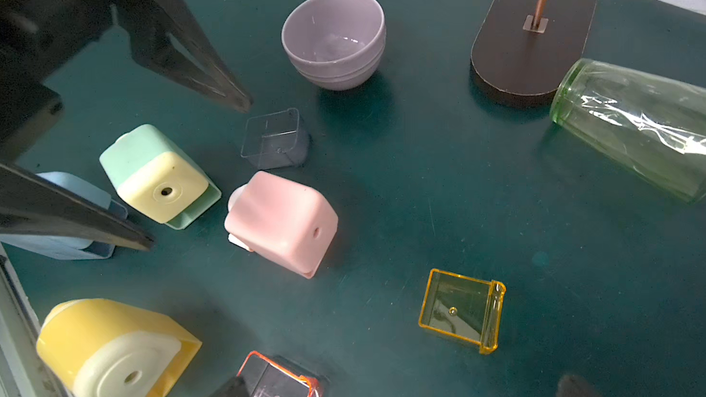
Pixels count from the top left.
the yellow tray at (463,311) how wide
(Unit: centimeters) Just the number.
6.5
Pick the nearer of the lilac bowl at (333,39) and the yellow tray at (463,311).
yellow tray
